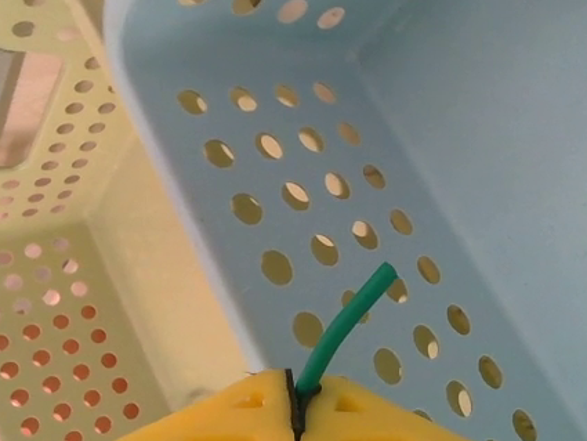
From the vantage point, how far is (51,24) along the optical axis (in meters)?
0.194

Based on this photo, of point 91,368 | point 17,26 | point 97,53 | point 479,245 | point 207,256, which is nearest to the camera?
point 207,256

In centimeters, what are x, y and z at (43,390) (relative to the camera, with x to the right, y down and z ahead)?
(-12.5, 8.5, 27.6)

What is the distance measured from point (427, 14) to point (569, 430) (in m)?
0.117

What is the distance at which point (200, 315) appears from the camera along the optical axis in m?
0.262

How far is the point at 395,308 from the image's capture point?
131 mm

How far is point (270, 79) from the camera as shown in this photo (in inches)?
5.67

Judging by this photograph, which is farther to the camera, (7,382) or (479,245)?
(7,382)

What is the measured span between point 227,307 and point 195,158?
0.034 metres

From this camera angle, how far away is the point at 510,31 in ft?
0.442

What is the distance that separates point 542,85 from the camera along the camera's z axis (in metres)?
0.132

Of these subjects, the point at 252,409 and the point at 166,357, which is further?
the point at 166,357

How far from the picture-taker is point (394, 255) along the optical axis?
13.9 centimetres

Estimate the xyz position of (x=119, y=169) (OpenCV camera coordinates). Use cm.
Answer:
(-9.0, -2.7, 28.0)

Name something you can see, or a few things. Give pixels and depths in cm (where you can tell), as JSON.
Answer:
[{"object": "blue wall", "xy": [403, 177], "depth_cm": 15.6}, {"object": "green cable", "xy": [345, 329]}]

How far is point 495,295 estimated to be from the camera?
0.499 feet

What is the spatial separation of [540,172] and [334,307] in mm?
64

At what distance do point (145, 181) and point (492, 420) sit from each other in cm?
19.5
